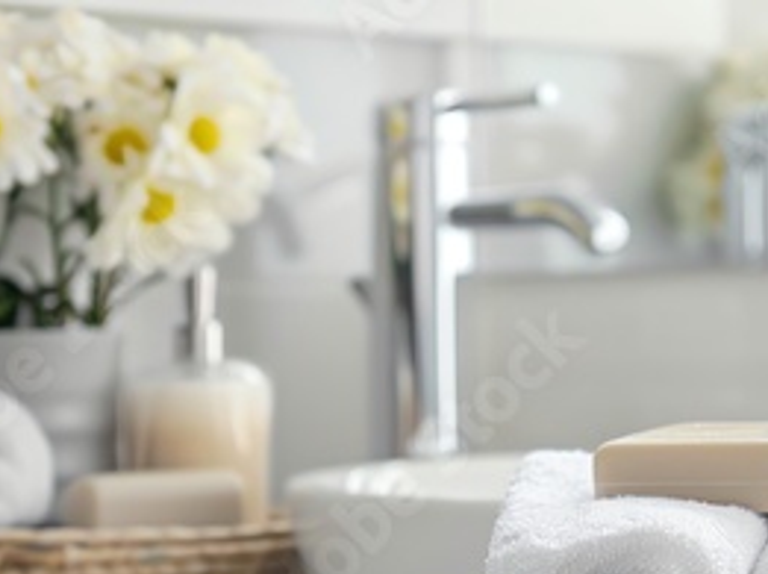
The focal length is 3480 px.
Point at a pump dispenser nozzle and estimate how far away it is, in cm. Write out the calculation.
Pixel: (201, 322)
Edges: (201, 269), (204, 363)
Size in the image = sqrt((204 - 201)^2 + (363 - 269)^2) = 94 px
Actual size: about 5.6 cm
Distance = focal length * actual size / size in the image = 3480 * 5.6 / 94 = 207.3 cm
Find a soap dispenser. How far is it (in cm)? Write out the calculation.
Pixel: (201, 407)
Edges: (186, 284), (245, 522)
Size in the image = sqrt((245 - 186)^2 + (522 - 284)^2) = 245 px
Actual size: about 14.5 cm
Distance = focal length * actual size / size in the image = 3480 * 14.5 / 245 = 206.0 cm
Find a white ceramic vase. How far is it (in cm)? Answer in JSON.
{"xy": [36, 381], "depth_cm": 203.3}
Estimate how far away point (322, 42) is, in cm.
229.1
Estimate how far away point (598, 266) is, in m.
2.297
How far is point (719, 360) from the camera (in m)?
2.180
